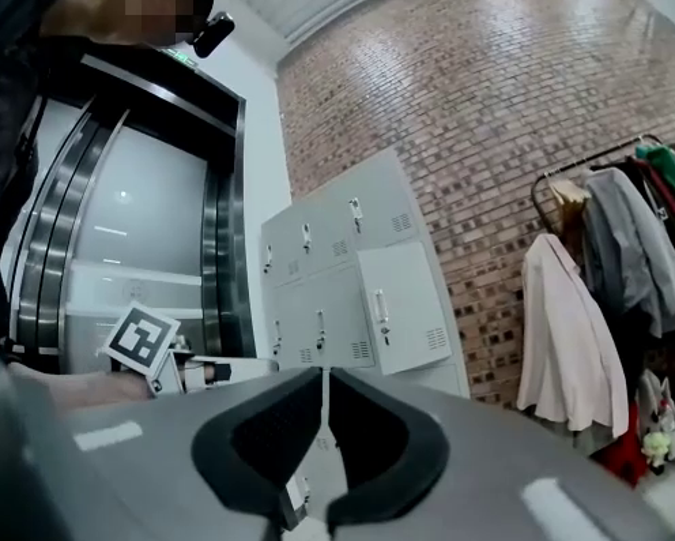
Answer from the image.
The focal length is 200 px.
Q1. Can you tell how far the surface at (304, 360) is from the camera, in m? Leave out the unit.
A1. 0.937

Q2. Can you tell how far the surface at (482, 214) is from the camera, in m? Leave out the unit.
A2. 0.987

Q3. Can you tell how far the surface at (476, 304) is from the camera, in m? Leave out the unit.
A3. 0.955

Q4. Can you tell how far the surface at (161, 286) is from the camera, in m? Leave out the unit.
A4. 0.838

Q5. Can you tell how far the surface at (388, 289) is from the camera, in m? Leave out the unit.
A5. 0.717

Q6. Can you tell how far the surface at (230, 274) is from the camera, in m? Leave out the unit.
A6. 1.062

